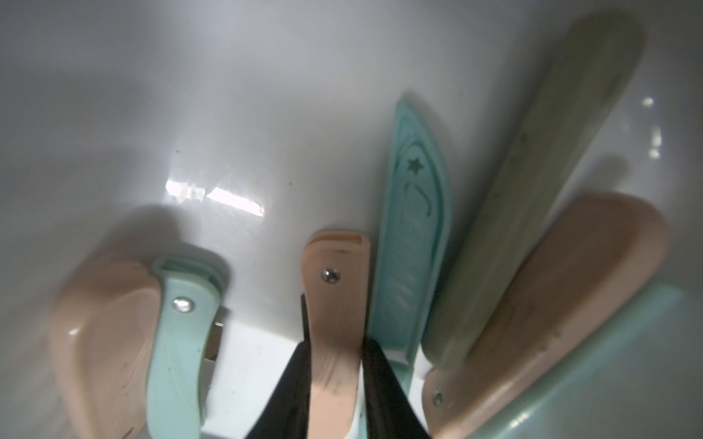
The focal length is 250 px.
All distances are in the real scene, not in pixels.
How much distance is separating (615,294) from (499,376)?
1.50 inches

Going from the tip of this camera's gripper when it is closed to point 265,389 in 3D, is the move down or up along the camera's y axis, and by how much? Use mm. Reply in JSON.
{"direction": "down", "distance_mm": 19}

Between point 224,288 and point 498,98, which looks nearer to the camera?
point 498,98

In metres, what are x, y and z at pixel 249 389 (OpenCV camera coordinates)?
(-0.040, 0.070, 0.106)

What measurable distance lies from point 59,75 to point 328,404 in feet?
0.39

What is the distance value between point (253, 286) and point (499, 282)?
0.08 meters

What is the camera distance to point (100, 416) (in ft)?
0.26

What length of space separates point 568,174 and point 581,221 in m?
0.02

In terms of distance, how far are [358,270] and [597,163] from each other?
0.234 ft

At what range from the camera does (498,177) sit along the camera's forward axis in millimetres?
67

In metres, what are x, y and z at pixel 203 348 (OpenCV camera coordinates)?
(-0.048, 0.043, 0.086)

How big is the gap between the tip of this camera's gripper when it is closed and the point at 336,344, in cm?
1.3

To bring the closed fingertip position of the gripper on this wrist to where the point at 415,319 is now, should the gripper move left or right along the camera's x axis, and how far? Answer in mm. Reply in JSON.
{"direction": "right", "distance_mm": 25}

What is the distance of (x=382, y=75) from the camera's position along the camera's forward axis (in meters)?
0.06

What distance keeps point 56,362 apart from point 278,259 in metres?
0.06

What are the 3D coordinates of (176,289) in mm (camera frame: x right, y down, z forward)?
(-49, 20, 73)

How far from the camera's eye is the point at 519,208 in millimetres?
64

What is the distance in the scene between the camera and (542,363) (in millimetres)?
71

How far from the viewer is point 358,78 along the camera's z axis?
2.32 inches

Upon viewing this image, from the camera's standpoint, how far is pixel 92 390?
0.233 feet

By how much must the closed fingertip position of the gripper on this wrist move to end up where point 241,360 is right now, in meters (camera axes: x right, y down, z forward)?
(-0.041, 0.004, 0.004)

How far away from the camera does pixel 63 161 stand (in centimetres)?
6.4

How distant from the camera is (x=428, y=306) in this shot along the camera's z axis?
8.3cm
